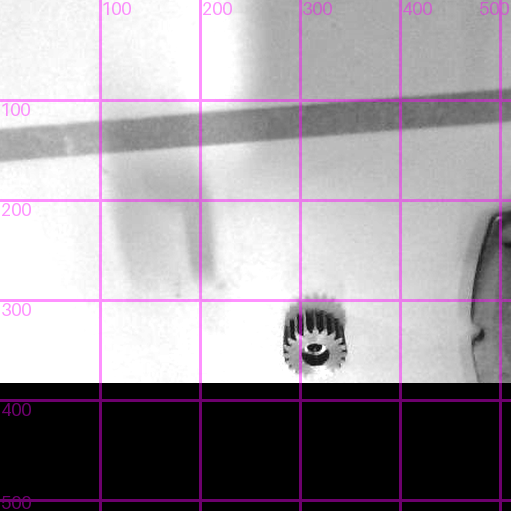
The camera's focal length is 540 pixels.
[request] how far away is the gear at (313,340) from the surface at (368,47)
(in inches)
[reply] 3.7 inches.
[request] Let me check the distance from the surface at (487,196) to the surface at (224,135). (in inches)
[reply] 3.3 inches.
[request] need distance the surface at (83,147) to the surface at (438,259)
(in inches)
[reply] 4.6 inches.
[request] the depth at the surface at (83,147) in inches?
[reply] 6.5 inches.
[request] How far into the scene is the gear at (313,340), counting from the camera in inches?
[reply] 6.9 inches.
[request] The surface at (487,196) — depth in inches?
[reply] 6.5 inches.
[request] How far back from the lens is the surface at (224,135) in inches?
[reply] 6.4 inches.
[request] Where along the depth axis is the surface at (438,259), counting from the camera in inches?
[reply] 6.9 inches.
